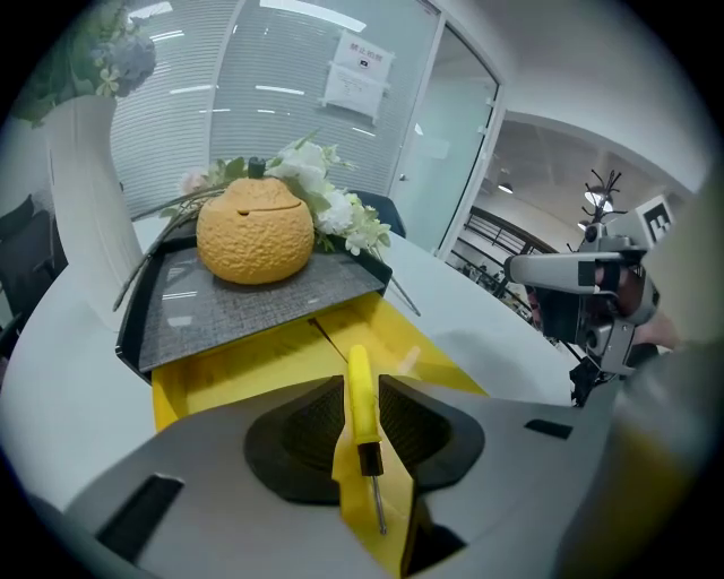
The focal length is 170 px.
### Next: depth of the spot at (480, 222) minus depth of the yellow container at (238, 355). (Unit: centimetres)
Roughly 175.7 cm.

### I'm trying to tell which is farther from the camera, the spot at (453, 380) or the spot at (338, 318).
The spot at (338, 318).

### how far away is the spot at (338, 318) from the yellow container at (238, 355)
(Unit: centimetres)
Roughly 10.8 cm.

### Tell me the distance between the camera and the spot at (325, 279). (Unit: centimetres)
Roughly 14.8 cm.

### For this photo, is the spot at (290, 364) or the spot at (441, 217) closer to the camera?
The spot at (290, 364).

